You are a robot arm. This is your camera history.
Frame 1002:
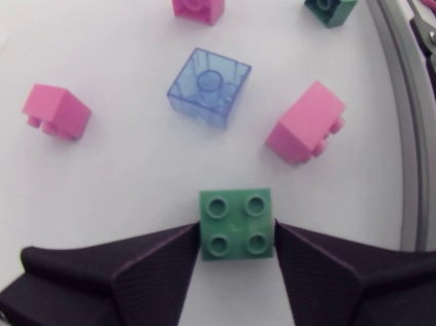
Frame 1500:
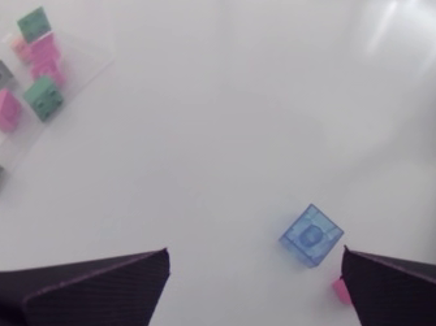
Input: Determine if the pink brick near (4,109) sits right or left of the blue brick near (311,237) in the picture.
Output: left
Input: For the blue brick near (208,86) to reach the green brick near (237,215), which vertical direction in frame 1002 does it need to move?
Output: down
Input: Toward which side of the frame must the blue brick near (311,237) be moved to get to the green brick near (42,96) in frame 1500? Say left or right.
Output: left
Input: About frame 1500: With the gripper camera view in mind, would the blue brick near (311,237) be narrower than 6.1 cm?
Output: yes
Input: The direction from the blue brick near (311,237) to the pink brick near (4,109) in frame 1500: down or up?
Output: up
